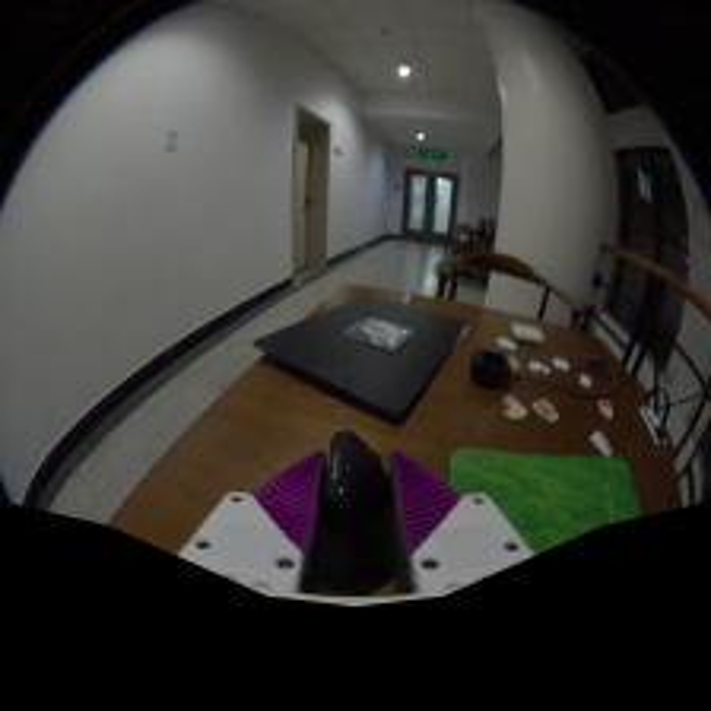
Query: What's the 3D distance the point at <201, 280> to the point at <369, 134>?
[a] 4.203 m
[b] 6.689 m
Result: a
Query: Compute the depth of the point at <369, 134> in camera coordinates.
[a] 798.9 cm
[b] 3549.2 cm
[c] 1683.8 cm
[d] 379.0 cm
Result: d
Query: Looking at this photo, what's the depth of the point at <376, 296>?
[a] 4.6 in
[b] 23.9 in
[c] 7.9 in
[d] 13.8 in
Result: b
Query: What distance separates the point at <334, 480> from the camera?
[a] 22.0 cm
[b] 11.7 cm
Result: b
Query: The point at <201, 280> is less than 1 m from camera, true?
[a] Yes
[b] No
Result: b
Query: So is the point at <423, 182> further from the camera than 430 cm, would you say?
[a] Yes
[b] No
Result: a
